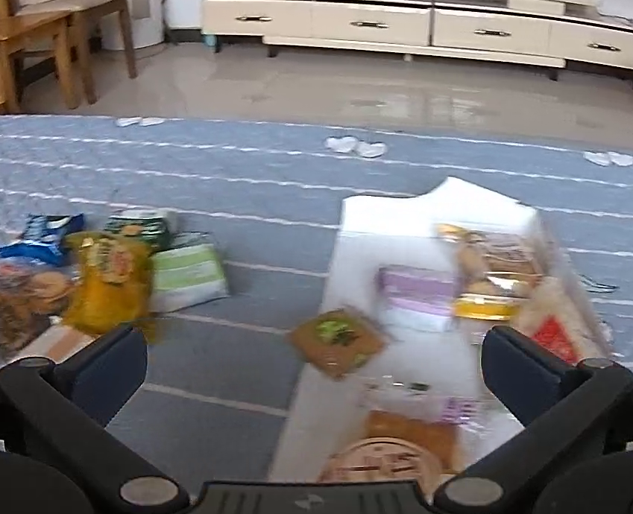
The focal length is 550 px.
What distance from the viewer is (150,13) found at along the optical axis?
2.52 metres

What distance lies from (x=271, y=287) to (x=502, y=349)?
0.891ft

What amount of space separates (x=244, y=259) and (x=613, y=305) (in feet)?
0.89

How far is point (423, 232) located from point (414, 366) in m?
0.14

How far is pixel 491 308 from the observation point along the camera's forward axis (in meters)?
0.33

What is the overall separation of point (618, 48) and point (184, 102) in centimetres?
196.5

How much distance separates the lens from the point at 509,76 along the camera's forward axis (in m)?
2.37

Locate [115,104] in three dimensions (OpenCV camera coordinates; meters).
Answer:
(-0.779, -0.577, 1.997)

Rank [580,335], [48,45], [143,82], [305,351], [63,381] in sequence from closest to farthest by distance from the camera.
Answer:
1. [63,381]
2. [580,335]
3. [305,351]
4. [48,45]
5. [143,82]

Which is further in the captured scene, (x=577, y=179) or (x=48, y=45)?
(x=48, y=45)

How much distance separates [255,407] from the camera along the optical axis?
294mm

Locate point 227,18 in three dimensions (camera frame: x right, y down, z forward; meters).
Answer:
(-0.434, -1.128, 2.461)

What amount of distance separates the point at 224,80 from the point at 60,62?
2.327ft

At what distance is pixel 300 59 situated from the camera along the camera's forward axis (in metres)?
2.51

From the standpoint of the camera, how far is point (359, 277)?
15.17 inches

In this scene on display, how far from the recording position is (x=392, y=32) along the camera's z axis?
2325 mm

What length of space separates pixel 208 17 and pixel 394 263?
245.4cm

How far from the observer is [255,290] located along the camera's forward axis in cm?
37.9

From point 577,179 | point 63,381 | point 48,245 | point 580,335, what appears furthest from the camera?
point 577,179

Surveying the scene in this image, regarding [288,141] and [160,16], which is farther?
[160,16]

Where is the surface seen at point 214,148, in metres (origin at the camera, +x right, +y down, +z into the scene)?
(-0.106, -0.111, 0.561)

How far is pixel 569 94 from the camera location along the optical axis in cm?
220.0
